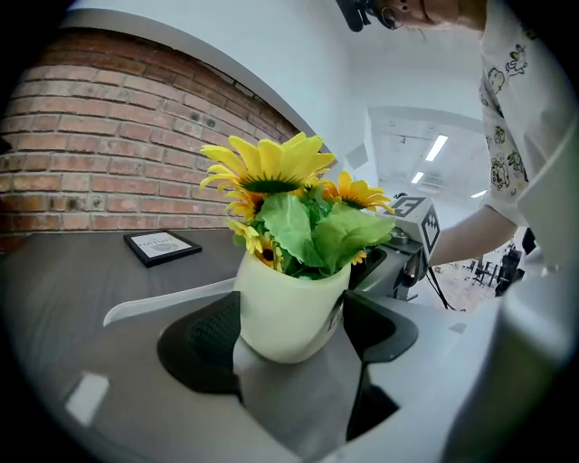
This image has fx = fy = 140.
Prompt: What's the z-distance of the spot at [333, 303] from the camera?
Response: 0.078 m

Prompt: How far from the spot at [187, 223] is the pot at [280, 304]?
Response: 0.564 m

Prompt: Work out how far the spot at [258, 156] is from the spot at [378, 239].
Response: 0.077 m

